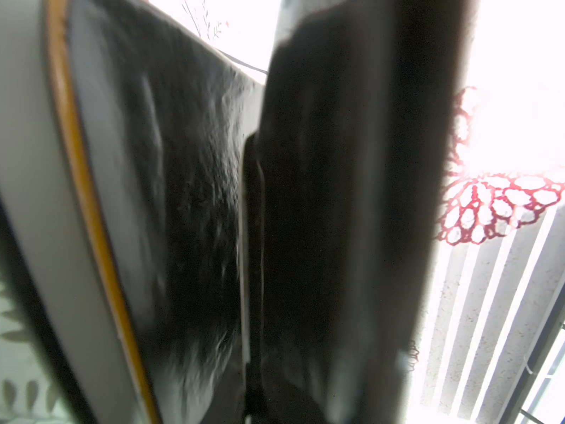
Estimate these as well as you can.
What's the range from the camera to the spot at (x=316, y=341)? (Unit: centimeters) 9.4 centimeters
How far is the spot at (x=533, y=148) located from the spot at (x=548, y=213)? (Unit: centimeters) 8.7 centimeters
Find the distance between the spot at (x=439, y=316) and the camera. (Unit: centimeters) 41.2 centimeters
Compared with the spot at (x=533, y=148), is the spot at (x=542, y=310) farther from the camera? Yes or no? Yes
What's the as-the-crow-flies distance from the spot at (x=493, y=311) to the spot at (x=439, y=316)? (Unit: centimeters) 7.4 centimeters
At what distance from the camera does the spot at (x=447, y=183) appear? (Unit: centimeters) 32.4 centimeters
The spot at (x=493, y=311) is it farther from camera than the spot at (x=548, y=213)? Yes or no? Yes
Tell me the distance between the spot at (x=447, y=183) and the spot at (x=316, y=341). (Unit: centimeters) 32.0 centimeters
